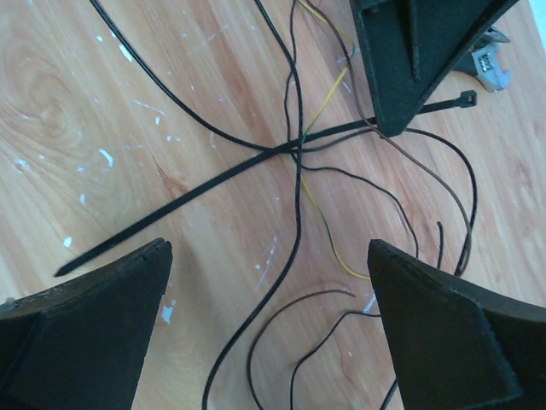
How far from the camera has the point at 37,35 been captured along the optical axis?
0.507 ft

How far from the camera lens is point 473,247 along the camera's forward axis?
0.303 meters

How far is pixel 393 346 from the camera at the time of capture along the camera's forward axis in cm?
12.0

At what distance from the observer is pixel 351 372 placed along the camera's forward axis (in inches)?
8.73

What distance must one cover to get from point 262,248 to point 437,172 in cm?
18.2

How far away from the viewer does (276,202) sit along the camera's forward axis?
0.207m

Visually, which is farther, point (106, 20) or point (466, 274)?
point (466, 274)

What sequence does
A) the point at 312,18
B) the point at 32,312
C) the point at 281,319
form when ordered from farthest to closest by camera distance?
1. the point at 312,18
2. the point at 281,319
3. the point at 32,312

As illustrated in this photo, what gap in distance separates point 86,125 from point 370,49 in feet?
0.464

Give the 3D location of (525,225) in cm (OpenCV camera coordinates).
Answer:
(27.3, 2.4, 35.2)

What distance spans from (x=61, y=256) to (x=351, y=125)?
0.199 meters

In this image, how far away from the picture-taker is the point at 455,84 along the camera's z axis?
12.38 inches

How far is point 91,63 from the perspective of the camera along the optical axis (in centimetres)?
16.5

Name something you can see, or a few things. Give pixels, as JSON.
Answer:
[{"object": "wires", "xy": [297, 205]}, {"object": "zip tie", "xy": [212, 183]}]

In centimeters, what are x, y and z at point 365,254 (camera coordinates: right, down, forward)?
(6.8, 3.7, 23.8)

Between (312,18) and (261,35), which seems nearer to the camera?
(261,35)

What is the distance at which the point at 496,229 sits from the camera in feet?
1.062

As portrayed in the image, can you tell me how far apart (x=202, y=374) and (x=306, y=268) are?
0.281 feet
